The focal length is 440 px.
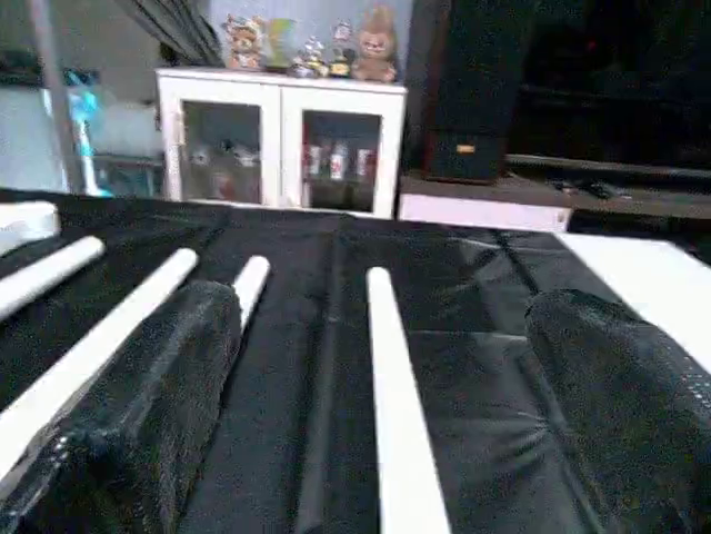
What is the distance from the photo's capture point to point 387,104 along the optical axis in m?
1.30

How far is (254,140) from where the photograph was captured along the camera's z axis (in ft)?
4.51

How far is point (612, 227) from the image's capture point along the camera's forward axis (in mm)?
1533

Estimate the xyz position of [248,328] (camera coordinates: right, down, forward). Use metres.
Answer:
(-0.099, 0.053, 0.415)

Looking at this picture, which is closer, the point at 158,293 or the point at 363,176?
the point at 158,293

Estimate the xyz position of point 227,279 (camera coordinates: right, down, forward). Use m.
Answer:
(-0.144, 0.008, 0.503)

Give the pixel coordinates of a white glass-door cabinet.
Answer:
(277,138)

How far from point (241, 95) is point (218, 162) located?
23.8 centimetres

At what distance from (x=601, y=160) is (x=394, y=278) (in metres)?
1.41

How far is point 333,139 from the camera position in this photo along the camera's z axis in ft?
4.52

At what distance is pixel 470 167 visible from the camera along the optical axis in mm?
1429

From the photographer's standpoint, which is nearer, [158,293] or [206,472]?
[206,472]

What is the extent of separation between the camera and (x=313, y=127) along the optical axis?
1.35m

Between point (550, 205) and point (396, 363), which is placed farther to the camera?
point (550, 205)

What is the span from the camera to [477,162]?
1.42m

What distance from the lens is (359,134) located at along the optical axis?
1363 millimetres

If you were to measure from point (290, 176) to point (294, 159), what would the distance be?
0.06 metres

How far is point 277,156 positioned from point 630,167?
1.26 m
